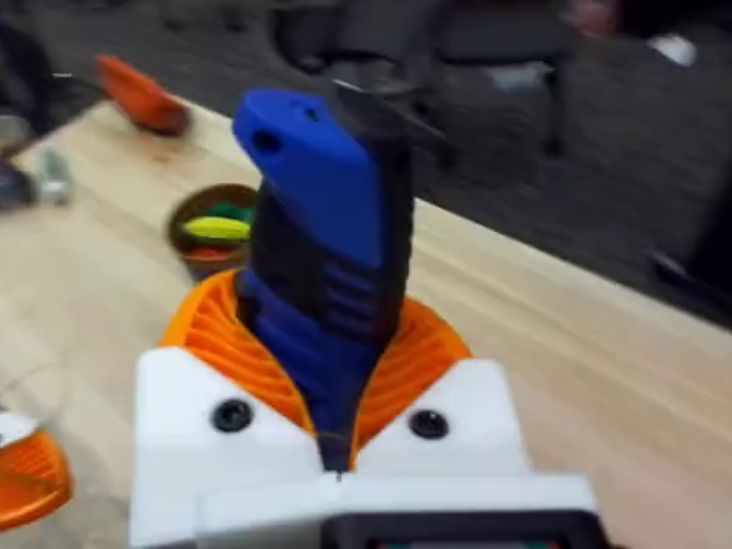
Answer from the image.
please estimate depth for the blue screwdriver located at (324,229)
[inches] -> 6.2
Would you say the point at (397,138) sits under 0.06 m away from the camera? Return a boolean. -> false
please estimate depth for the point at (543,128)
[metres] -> 2.375
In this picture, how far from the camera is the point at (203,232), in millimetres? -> 685
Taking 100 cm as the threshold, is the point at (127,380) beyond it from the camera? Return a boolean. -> false
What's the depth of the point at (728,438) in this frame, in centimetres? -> 59.6
